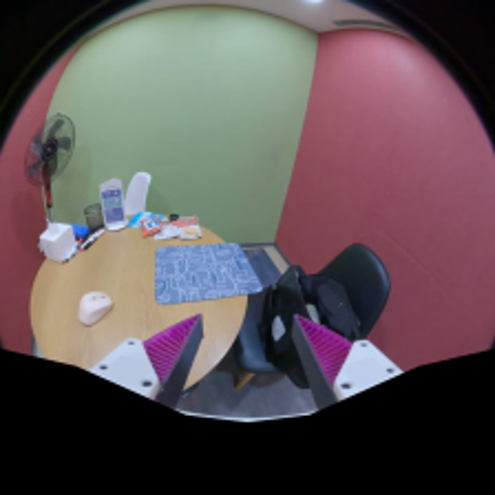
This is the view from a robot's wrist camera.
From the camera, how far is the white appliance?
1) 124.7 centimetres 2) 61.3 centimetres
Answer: 2
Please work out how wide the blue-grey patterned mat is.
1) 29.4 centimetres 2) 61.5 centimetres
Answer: 1
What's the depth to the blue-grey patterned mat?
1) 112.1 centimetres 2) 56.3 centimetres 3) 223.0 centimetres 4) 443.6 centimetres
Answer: 2
